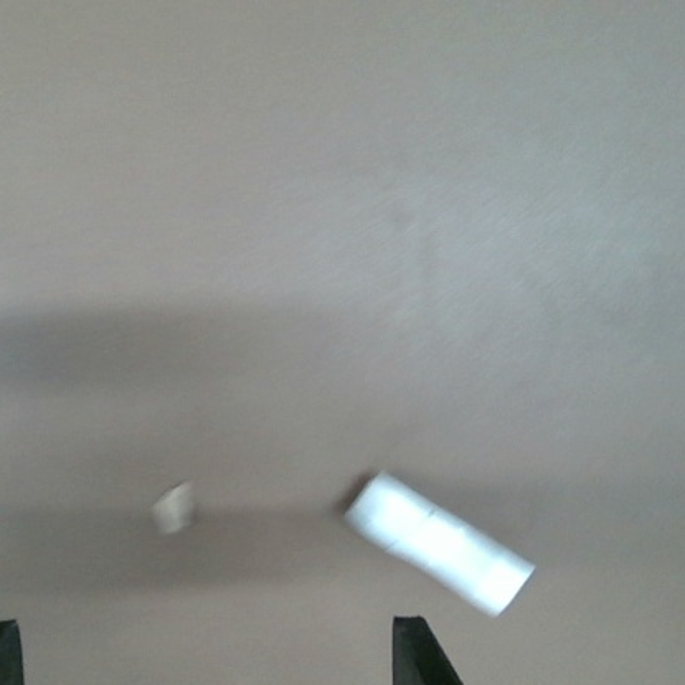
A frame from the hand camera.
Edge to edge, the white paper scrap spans 2.4 cm.
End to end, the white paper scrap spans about 7.0 cm.
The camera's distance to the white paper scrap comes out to 23.9 cm.
